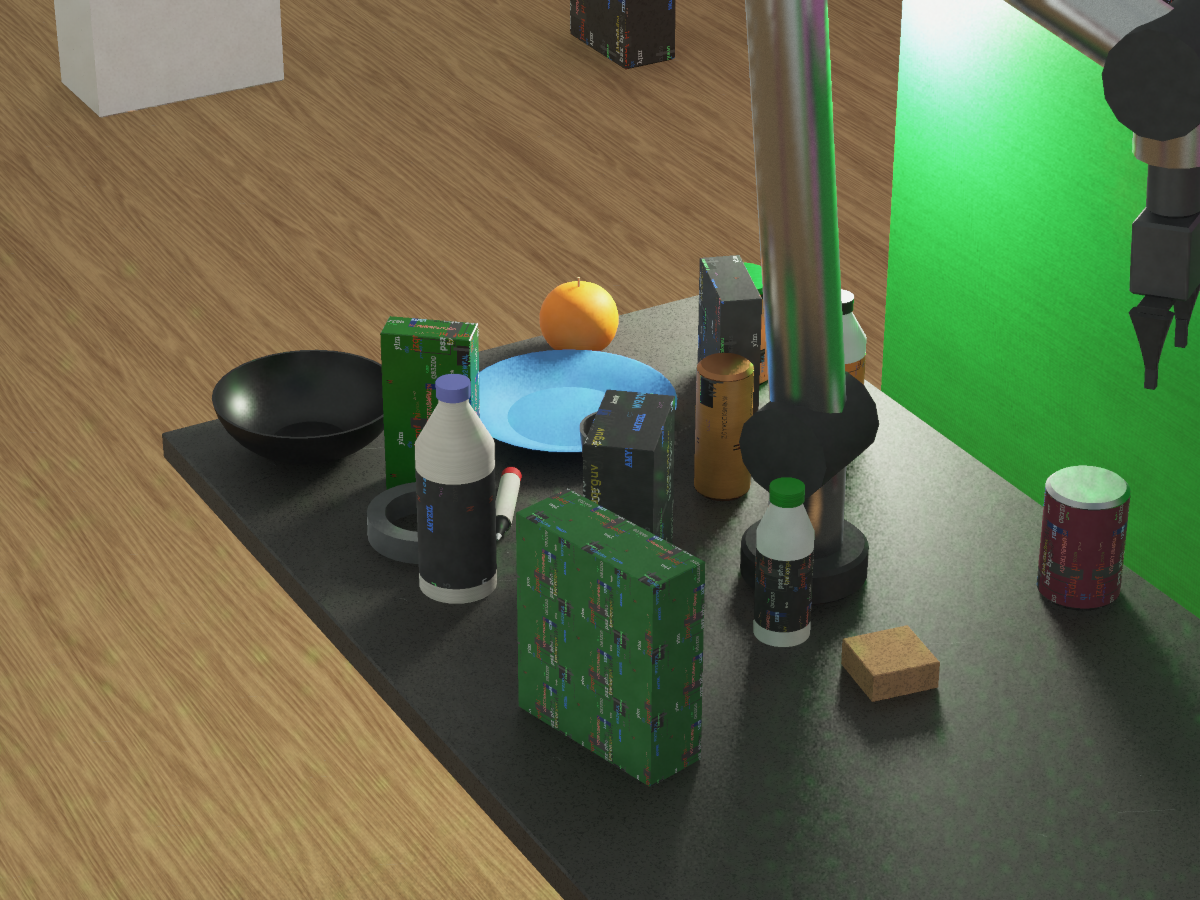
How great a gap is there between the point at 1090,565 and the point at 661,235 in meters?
2.62

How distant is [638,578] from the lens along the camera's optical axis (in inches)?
88.15

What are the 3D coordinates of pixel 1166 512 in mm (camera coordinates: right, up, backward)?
(569, -63, -2900)

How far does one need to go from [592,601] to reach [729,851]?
0.736 feet

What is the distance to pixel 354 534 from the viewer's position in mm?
2665

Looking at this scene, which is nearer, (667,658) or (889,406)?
(667,658)

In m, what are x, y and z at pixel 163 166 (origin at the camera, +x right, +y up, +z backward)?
(-0.806, 0.523, -5.334)

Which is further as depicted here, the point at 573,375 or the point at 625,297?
the point at 625,297

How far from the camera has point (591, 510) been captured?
7.643 ft

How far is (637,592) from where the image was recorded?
2.24 metres

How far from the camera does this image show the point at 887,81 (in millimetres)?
5704

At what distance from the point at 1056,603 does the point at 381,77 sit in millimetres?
3386

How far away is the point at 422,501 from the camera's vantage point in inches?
99.46

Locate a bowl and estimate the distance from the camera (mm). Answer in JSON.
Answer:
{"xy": [302, 405], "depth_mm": 2859}

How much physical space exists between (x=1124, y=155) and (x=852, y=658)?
0.66m

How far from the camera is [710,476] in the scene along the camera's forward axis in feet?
8.87

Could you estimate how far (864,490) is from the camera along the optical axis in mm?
2737

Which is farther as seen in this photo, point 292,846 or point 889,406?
point 292,846
